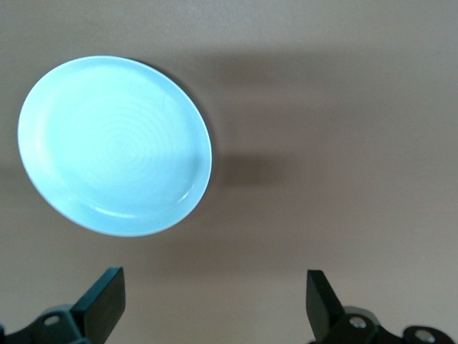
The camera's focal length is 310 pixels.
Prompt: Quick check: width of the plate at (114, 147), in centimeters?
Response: Close to 18.8 cm.

